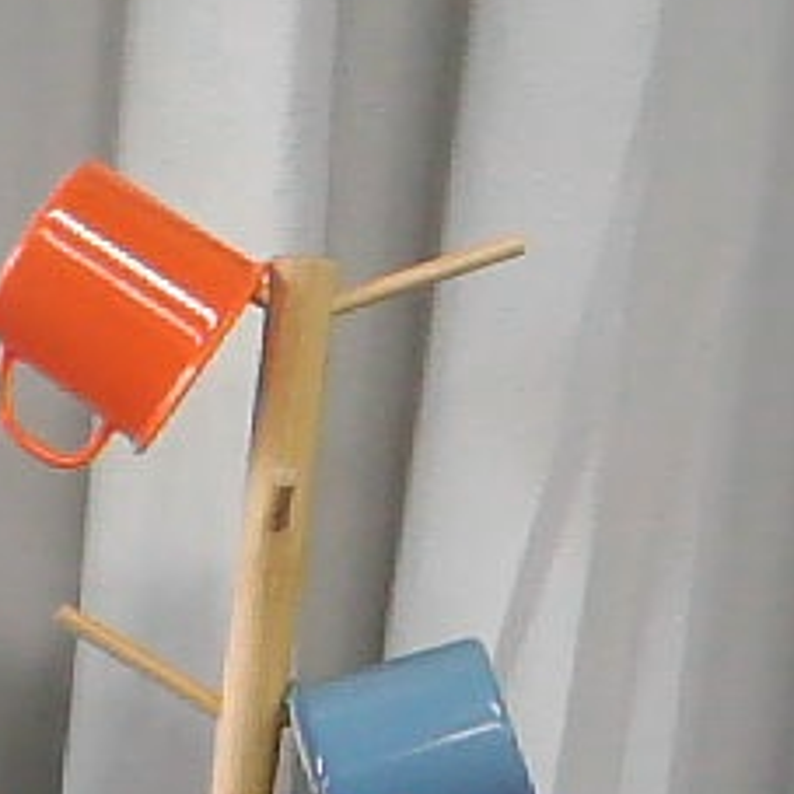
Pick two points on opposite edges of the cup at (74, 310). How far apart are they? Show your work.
Actual size ≈ 6.7 cm
Edge pixels: (8, 267), (189, 387)
Size in the image = sqrt((189 - 8)^2 + (387 - 267)^2) = 217 px
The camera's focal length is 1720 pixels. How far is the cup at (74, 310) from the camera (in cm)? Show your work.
Distance from the camera = focal length * actual size / size in the image = 1720 * 6.7 / 217 = 53.1 cm
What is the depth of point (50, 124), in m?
0.715
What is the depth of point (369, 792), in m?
0.548
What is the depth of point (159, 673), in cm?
57.8
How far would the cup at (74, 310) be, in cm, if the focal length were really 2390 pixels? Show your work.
Distance from the camera = focal length * actual size / size in the image = 2390 * 6.7 / 217 = 73.8 cm
